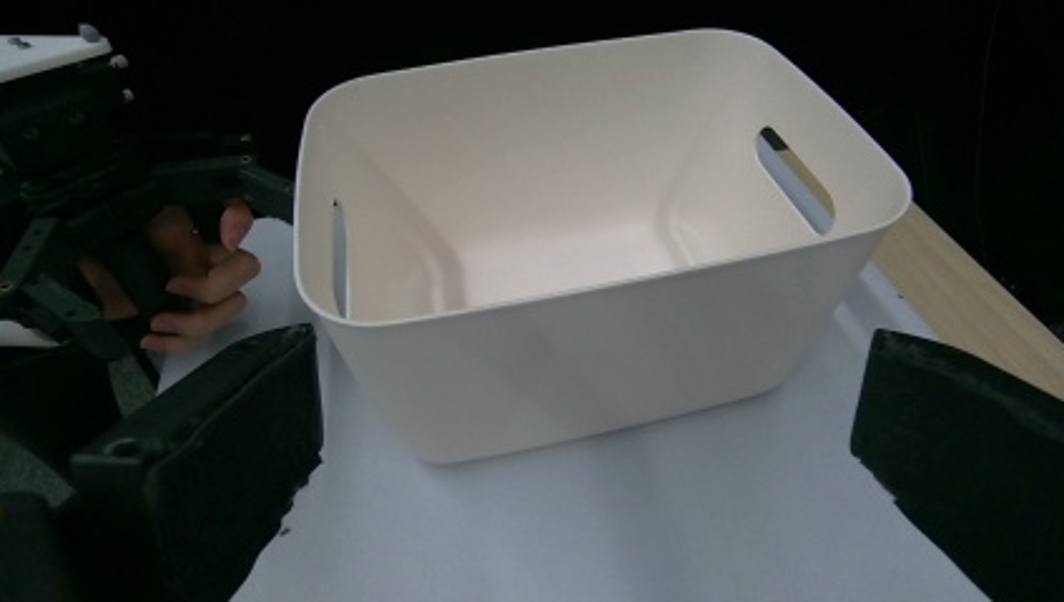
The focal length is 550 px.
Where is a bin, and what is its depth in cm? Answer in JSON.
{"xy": [590, 364], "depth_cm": 24.8}
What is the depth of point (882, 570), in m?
0.274
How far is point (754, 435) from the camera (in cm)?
32.3
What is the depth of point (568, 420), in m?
0.288
